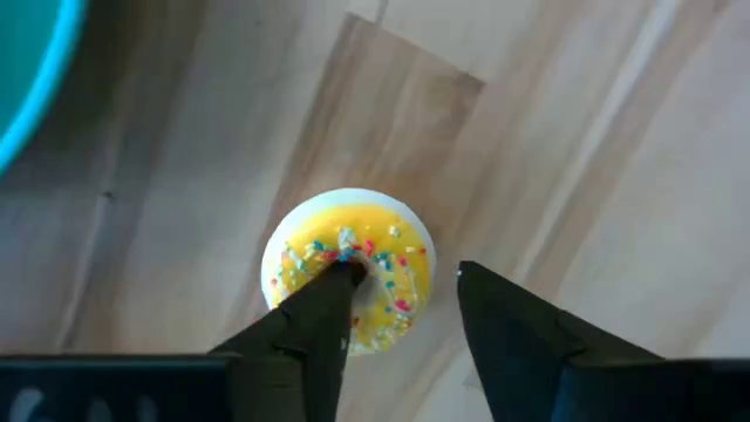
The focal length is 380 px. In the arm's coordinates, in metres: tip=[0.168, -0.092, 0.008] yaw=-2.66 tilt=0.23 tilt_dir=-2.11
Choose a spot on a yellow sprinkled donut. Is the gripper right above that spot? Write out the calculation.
Yellow sprinkled donut: at (349, 224)
Spot straight below the gripper: (412, 281)
Gap right in the image ≈ -0.018 m
Gap up in the image ≈ 0.020 m
Image right, in the arm's axes = (cos(yaw), sin(yaw)) = (cos(-2.66), sin(-2.66)) = (-0.886, -0.463)
Image up, in the arm's axes = (-sin(yaw), cos(yaw)) = (0.463, -0.886)
Move = gap right * image right + gap up * image up = -0.018 * (-0.886, -0.463) + 0.020 * (0.463, -0.886) = (0.025, -0.009) m
Target = tip + move = (0.168, -0.092) + (0.025, -0.009) = (0.193, -0.101) m
Distance to move = sqrt(0.025^2 + (-0.009)^2) = 0.027 m
Lined up (within 0.02 m)? 0.027 >= 0.02, so no
